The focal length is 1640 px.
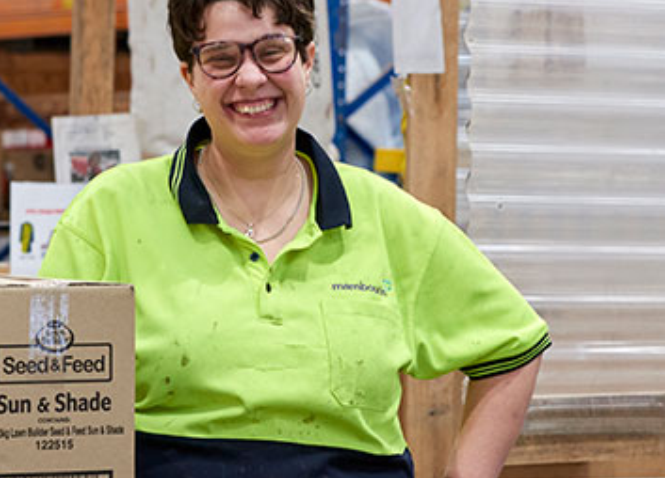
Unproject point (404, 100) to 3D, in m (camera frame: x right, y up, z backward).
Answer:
(0.16, 0.30, -3.59)

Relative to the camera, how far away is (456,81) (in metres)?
3.54

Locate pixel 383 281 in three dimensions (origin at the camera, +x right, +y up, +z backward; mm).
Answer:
(75, -62, -2405)

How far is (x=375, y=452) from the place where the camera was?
7.73 feet

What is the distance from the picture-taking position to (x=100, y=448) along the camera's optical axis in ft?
5.98

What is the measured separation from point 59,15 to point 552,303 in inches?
202

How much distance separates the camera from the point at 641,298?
3.81 metres

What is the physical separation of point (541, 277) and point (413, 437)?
0.50 metres

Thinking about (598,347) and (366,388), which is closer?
(366,388)

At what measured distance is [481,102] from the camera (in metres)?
3.63

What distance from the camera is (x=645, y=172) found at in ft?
12.5

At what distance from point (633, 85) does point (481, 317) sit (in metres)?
1.45

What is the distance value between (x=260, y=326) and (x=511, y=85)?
1.55 metres

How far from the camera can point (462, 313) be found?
2.50 m

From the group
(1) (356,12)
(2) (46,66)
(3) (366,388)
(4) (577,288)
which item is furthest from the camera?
(2) (46,66)

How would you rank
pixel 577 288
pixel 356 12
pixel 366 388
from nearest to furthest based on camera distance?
pixel 366 388 → pixel 577 288 → pixel 356 12

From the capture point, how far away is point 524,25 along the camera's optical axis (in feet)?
12.1

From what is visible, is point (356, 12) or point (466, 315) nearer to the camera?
point (466, 315)

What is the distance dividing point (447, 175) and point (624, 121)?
1.76ft

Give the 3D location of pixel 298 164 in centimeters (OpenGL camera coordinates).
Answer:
(-5, 11, -253)

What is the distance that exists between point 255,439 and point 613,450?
64.9 inches

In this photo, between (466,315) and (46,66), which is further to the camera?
(46,66)

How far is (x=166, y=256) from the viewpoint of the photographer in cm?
231
